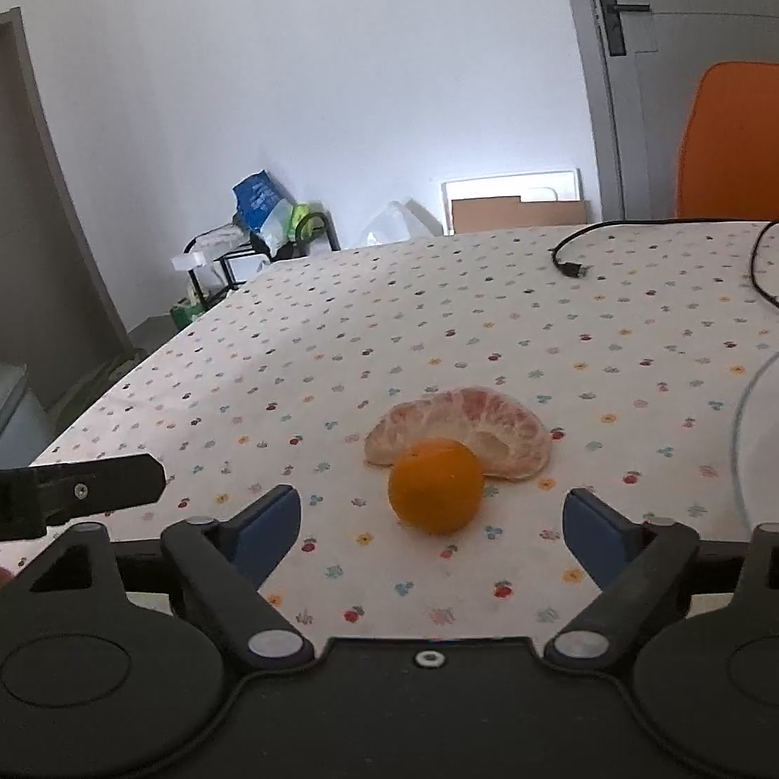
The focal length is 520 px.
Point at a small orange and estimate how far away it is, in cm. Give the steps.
Pixel: (436, 486)
Endpoints: (388, 486), (483, 486)
Size in the image = 483 − 388 = 95 px
Real size ≈ 3.8 cm
Distance = focal length × real size / size in the image = 520 × 3.8 / 95 = 20.8 cm
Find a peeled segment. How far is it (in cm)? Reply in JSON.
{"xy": [506, 436], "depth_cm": 22.7}
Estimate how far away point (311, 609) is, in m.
0.18
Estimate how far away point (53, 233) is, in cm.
201.9
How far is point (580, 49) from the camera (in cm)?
128.4
